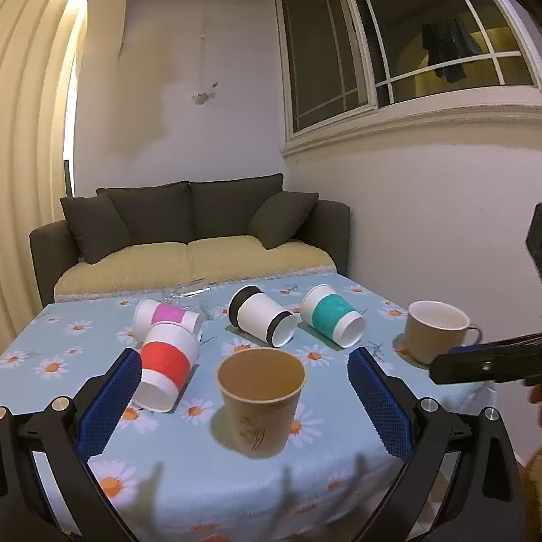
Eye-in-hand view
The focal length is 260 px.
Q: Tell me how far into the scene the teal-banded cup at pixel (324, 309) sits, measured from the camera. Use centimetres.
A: 36.8 centimetres
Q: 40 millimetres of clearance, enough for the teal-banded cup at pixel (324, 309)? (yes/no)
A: no
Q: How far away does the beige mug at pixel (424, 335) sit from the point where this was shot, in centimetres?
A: 27.1 centimetres
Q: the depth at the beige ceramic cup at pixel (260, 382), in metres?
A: 0.217 metres
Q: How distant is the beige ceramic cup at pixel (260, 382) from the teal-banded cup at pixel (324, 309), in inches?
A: 7.4 inches
